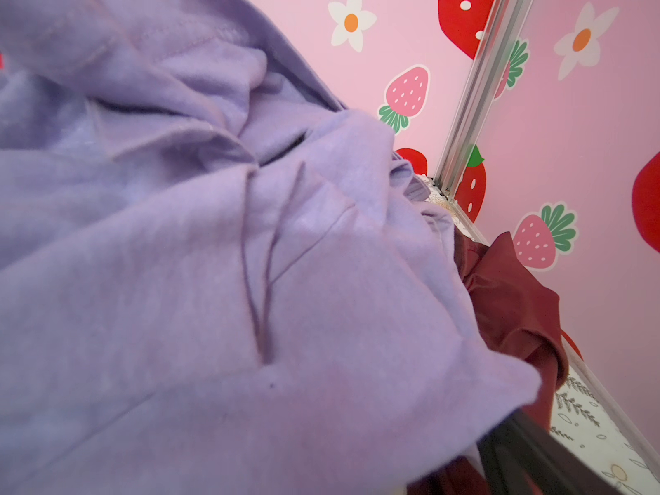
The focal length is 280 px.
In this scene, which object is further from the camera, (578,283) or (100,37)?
(578,283)

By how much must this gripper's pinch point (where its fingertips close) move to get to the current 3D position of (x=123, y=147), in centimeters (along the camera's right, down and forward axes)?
(-5.2, -7.2, -2.6)

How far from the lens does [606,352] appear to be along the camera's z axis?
264 mm

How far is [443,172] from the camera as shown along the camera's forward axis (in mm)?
489

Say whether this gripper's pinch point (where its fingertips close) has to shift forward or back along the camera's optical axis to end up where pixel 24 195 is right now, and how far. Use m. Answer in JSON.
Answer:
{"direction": "back", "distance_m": 0.030}

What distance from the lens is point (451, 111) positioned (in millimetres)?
445

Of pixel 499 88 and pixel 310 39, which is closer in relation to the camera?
pixel 310 39

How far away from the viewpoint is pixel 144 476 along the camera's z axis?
0.062 metres

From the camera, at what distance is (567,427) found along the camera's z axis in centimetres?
19.3

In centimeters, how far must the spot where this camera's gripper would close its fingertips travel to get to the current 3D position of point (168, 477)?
4.9

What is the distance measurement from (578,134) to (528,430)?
1.106 feet

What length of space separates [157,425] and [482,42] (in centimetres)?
51.8

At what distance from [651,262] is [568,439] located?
158 millimetres

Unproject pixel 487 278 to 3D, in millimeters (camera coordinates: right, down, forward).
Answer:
(134, 24, 234)

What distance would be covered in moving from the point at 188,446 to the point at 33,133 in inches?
3.32

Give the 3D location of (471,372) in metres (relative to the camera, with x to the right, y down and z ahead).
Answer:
(0.038, 0.031, 0.074)

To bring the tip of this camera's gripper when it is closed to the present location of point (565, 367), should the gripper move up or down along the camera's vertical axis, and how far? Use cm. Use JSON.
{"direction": "down", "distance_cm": 2.4}

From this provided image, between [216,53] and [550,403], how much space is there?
0.794 ft

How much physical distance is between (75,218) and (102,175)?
12mm

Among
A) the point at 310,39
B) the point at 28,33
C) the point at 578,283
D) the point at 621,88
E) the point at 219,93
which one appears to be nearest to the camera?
the point at 28,33

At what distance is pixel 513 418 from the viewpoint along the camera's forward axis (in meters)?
0.072

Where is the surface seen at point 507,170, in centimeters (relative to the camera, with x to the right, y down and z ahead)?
(24.9, -10.2, 38.1)

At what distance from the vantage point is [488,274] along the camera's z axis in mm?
244

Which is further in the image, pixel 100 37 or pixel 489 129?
pixel 489 129

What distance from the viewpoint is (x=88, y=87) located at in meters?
0.071

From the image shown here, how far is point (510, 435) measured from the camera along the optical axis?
0.238 feet

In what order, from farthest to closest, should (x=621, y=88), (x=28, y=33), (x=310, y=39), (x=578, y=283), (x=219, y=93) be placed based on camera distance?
(x=310, y=39)
(x=578, y=283)
(x=621, y=88)
(x=219, y=93)
(x=28, y=33)
